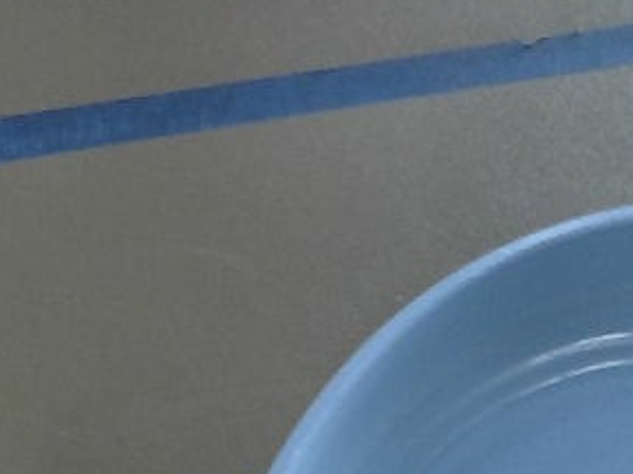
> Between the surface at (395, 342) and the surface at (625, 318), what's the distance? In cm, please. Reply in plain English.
About 4.9 cm.
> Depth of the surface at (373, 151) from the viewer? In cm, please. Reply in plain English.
Roughly 21.3 cm from the viewpoint.
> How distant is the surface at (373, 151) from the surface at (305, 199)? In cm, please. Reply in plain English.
It's about 1.9 cm.
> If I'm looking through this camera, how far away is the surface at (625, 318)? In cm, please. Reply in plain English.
The camera is 19.1 cm from the surface at (625, 318).
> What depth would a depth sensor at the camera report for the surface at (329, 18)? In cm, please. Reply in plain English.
About 22.3 cm.
